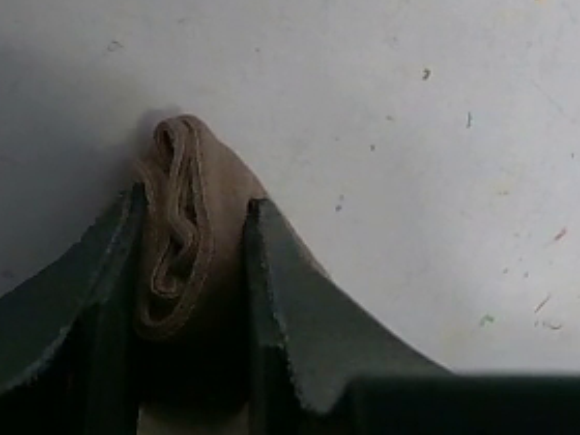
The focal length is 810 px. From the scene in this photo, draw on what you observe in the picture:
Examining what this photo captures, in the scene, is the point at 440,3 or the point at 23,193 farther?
the point at 440,3

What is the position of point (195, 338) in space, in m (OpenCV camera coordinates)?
(-0.016, 0.020, 0.142)

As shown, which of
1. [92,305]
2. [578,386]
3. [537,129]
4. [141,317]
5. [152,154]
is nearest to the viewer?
[578,386]

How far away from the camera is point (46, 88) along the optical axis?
5.56 inches

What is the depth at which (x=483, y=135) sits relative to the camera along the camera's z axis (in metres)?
0.228

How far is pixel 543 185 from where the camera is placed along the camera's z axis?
259 mm

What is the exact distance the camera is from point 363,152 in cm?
20.1

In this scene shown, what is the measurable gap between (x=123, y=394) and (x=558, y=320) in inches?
8.70

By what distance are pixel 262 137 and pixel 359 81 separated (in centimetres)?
2.9

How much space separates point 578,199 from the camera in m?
0.277

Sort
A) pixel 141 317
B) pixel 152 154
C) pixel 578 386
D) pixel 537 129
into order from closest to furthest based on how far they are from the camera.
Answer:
pixel 578 386 < pixel 141 317 < pixel 152 154 < pixel 537 129

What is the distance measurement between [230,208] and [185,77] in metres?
0.028

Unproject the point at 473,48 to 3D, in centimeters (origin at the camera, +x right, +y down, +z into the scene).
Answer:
(4.7, -4.4, 20.9)

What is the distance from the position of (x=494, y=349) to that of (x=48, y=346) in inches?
8.91

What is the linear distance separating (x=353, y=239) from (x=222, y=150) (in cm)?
6.0

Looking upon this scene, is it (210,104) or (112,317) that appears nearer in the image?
(112,317)

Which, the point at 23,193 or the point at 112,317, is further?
the point at 23,193

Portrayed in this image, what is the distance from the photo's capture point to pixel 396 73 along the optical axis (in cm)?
19.5

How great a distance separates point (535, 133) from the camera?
24.4 centimetres

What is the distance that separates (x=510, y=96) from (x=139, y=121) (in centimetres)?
11.7

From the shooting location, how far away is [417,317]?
0.247 meters

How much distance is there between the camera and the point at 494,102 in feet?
0.736

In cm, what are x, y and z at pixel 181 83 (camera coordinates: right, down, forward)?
(-2.2, -2.7, 15.9)
